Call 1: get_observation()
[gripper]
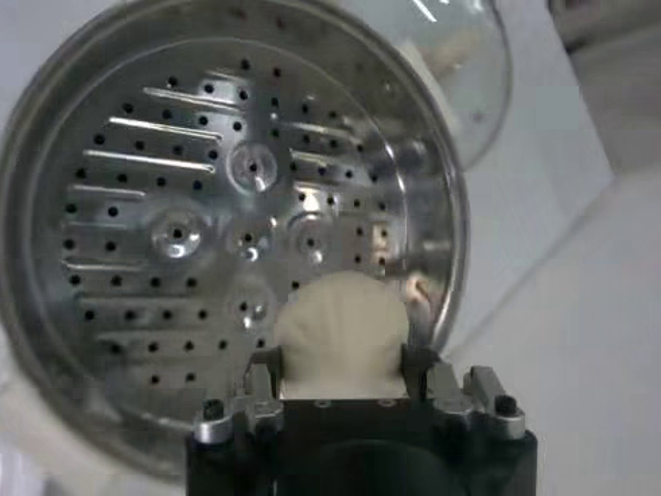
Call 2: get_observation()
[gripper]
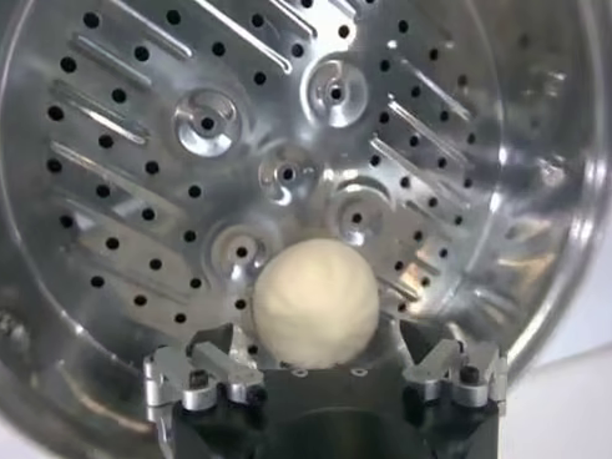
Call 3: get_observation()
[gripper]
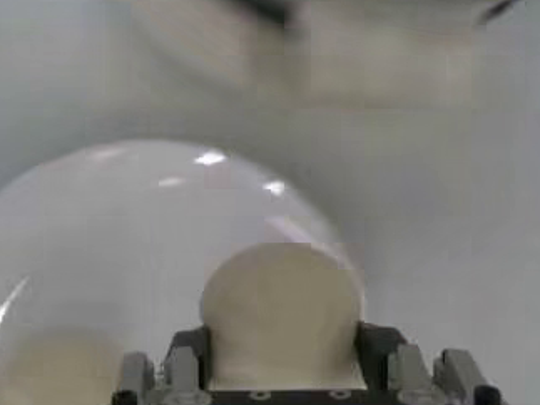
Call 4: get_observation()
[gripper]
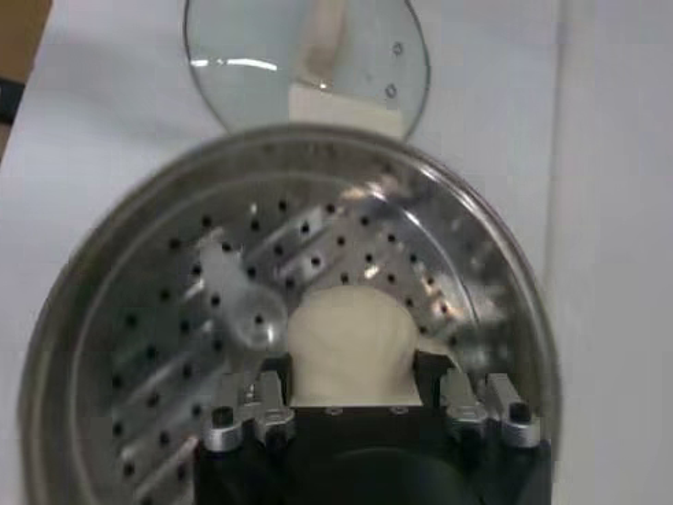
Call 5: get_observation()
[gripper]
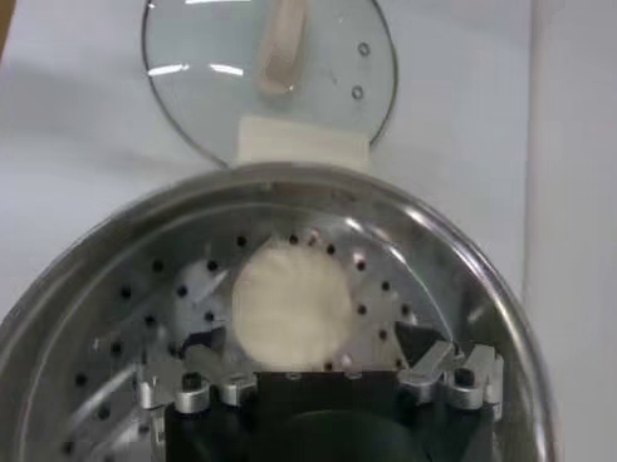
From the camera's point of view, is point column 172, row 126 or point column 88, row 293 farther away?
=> Point column 172, row 126
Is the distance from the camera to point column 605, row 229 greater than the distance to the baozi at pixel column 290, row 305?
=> Yes
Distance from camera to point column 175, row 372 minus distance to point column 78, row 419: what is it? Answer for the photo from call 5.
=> -7.0 centimetres
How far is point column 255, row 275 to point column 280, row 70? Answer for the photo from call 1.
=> 15.6 centimetres
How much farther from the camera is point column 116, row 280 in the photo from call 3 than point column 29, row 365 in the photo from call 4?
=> 17.5 centimetres
